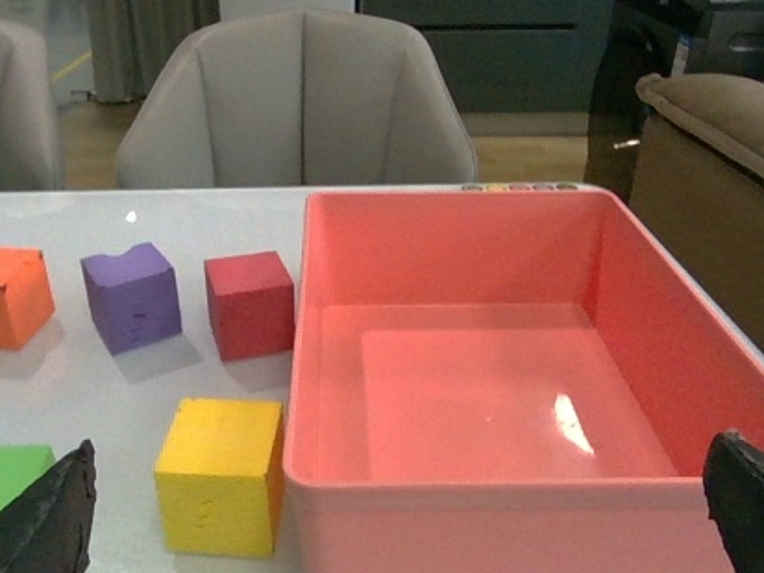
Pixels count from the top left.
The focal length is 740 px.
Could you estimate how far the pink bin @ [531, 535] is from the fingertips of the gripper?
roughly 265 mm
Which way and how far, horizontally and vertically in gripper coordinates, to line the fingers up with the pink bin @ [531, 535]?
right by 92 mm; down by 192 mm
